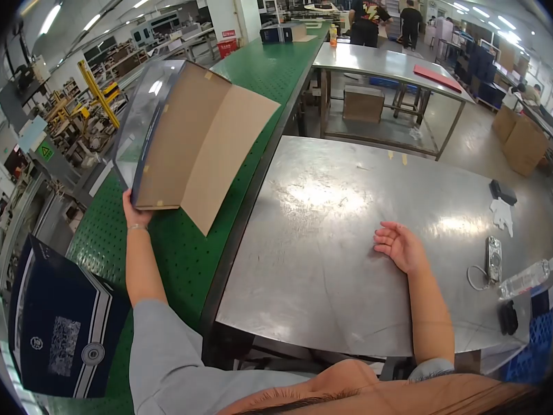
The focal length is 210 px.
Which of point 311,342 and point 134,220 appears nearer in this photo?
point 311,342

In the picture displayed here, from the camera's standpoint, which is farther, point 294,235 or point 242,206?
point 242,206

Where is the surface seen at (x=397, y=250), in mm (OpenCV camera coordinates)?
(286, 102, 435)

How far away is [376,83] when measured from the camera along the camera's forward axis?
2178mm

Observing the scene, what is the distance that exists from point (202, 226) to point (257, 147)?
33.6cm

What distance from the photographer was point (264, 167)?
661mm

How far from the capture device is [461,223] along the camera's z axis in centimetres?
45.5

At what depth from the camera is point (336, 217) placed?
534 millimetres

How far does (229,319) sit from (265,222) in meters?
0.259

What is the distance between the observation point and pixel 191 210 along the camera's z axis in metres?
0.571

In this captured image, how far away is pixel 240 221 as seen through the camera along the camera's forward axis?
0.557m

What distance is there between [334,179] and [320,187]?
0.174 ft

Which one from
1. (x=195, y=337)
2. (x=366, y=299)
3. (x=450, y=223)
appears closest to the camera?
(x=195, y=337)

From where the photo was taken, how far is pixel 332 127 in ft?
6.873

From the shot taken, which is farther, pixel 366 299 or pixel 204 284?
pixel 204 284

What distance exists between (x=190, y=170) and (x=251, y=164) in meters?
0.194

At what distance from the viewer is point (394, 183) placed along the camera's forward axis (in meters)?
0.572

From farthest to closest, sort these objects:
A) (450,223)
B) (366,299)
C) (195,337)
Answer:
(450,223)
(366,299)
(195,337)

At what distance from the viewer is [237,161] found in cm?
49.1

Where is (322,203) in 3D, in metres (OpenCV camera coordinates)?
(0.124, -0.011, 0.560)

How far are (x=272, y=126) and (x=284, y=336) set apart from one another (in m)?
0.706

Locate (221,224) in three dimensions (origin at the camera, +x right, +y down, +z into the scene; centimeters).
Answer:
(-14.7, 4.5, 55.2)

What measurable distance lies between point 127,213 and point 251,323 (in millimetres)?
433
